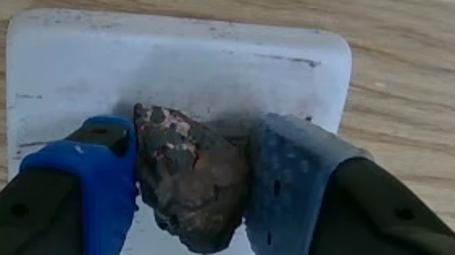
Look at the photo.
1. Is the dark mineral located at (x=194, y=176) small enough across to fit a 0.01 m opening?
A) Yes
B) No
B
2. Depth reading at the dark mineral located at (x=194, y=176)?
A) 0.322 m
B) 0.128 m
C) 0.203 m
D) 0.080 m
B
